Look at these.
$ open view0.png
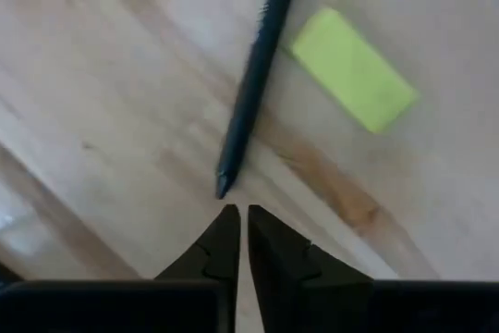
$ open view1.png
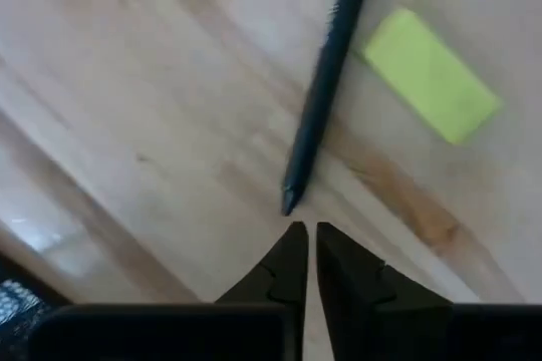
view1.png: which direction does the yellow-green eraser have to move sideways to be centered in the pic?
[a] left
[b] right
[a] left
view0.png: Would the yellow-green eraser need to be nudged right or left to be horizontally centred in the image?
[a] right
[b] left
[b] left
